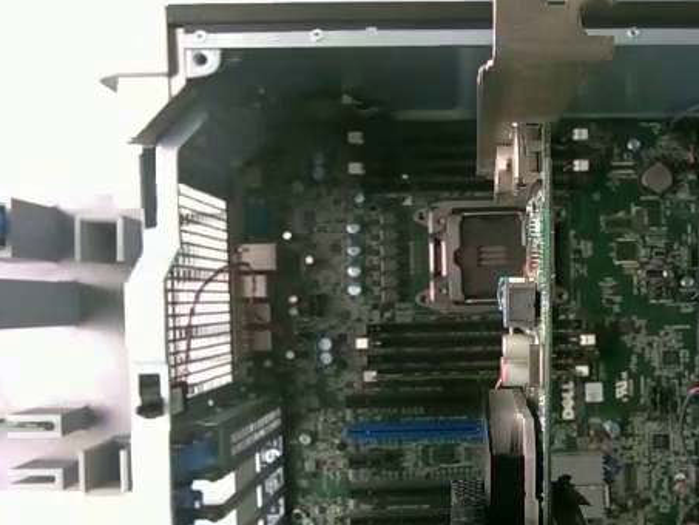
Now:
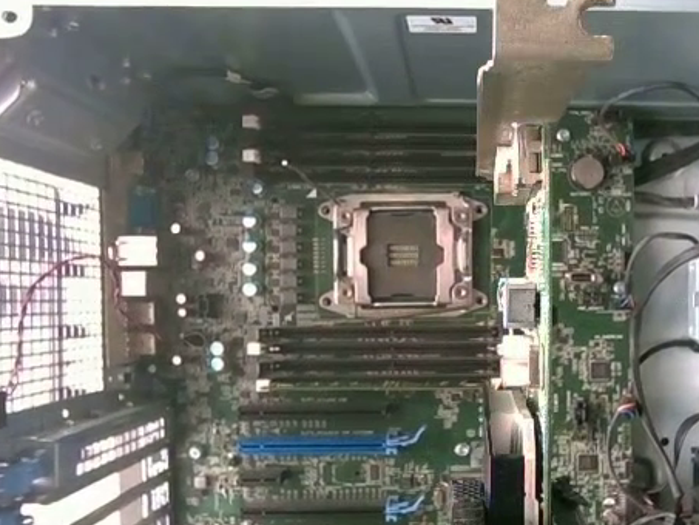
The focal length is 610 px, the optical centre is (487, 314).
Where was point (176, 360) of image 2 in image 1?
[290, 355]
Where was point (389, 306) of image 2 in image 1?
[480, 302]
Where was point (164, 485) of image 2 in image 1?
[281, 468]
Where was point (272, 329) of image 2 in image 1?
[374, 325]
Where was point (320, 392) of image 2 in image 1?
[417, 382]
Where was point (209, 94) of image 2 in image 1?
[318, 114]
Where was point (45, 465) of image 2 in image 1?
[212, 446]
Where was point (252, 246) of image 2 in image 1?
[356, 250]
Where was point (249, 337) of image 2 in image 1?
[352, 333]
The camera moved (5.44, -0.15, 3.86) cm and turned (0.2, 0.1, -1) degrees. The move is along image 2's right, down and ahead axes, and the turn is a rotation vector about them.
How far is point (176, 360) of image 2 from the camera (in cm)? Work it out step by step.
Match in image 1: (290, 355)
Lens distortion: small
Without the rotation = (290, 355) rotated by (-0.2, -0.1, 1) degrees = (288, 354)
Parallax in x = 288 - 176 = 112 px
Pixels from centre = 288 - 487 = -199 px
Depth = (focal length · move right - pixels from centre · move ahead) / parallax = (610 · 5.44 - (-199) · 3.86) / 112 = (3318.4 - (-768.14)) / 112 = 4086.54 / 112 = 36.5 cm
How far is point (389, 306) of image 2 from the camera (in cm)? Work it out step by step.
Match in image 1: (480, 302)
Lens distortion: small
Without the rotation = (480, 302) rotated by (-0.2, -0.1, 1) degrees = (479, 304)
Parallax in x = 479 - 389 = 90 px
Pixels from centre = 479 - 487 = -8 px
Depth = (focal length · move right - pixels from centre · move ahead) / parallax = (610 · 5.44 - (-8) · 3.86) / 90 = (3318.4 - (-30.88)) / 90 = 3349.28 / 90 = 37.2 cm
